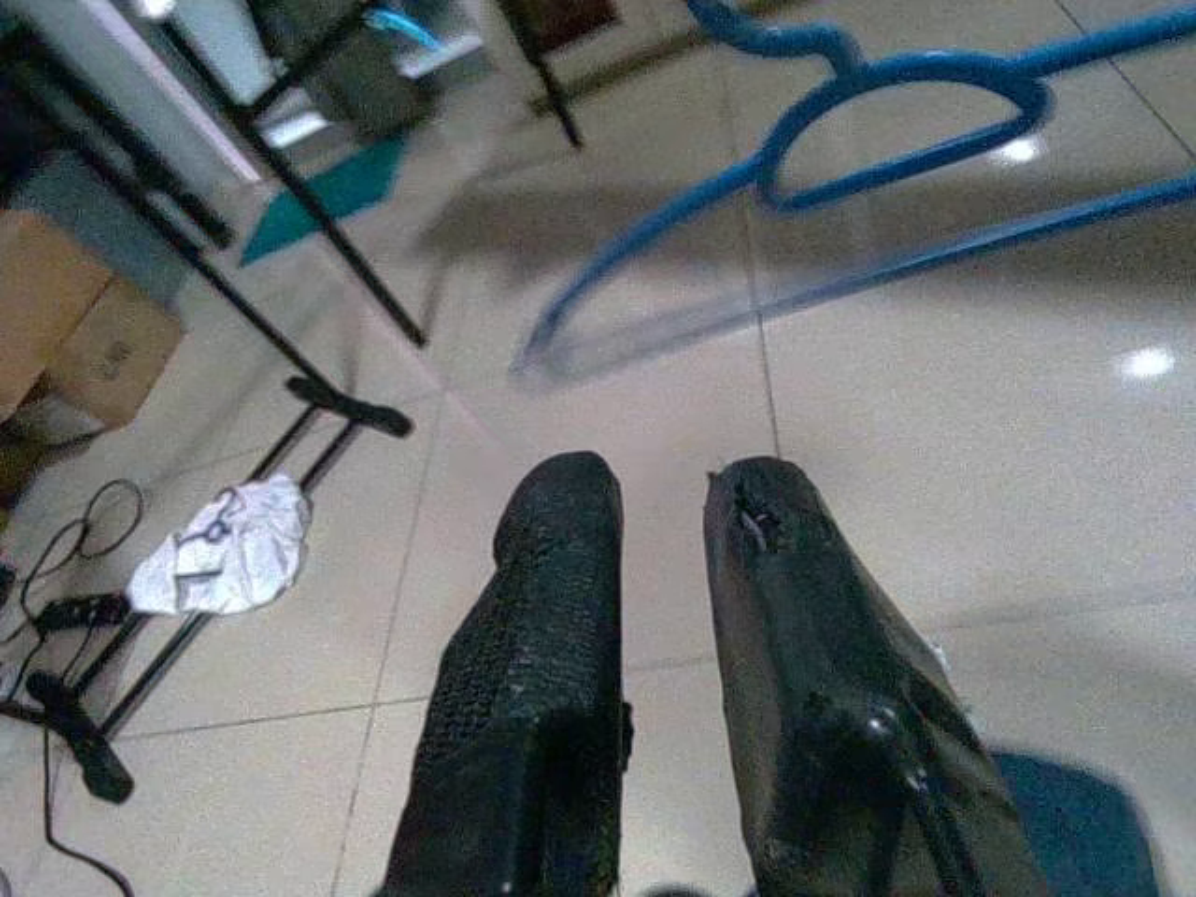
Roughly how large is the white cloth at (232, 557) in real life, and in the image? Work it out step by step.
True span ≈ 27.1 cm
Opposite edges: (165, 614), (306, 497)
Apparent span = √((306 − 165)² + (614 − 497)²) = 183 px
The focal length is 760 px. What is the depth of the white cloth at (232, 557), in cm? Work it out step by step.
Depth = focal length × true span ÷ apparent span = 760 × 27.1 ÷ 183 = 112.5 cm
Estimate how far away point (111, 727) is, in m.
1.07
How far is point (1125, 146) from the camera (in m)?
0.95
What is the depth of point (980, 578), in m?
0.74
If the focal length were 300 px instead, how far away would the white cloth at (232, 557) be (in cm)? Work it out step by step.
Depth = focal length × true span ÷ apparent span = 300 × 27.1 ÷ 183 = 44.4 cm
